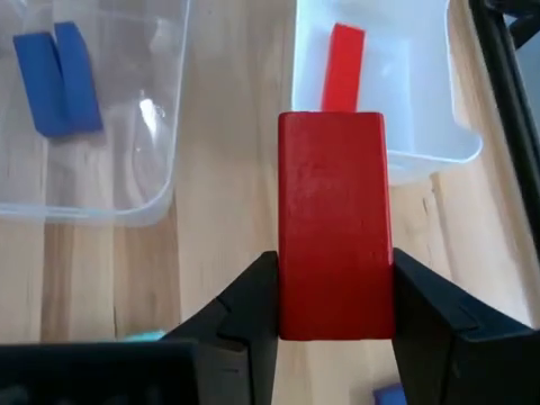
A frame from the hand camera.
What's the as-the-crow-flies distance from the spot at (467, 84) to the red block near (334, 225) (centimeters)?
35.0
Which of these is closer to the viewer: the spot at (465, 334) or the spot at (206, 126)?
spot at (465, 334)
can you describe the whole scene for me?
a black gripper is holding a red block above a wooden surface. there's a clear plastic container with blue blocks in it on the left, and a white container with another red piece in it at the top right. bits of a teal object and a blue object are also peeking out near the gripper.
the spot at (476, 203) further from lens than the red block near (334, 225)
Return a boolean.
True
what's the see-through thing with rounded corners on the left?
it's a clear plastic container.
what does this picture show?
it shows a black gripper holding a red block over a wooden surface, with two plastic containers holding blue and red pieces.
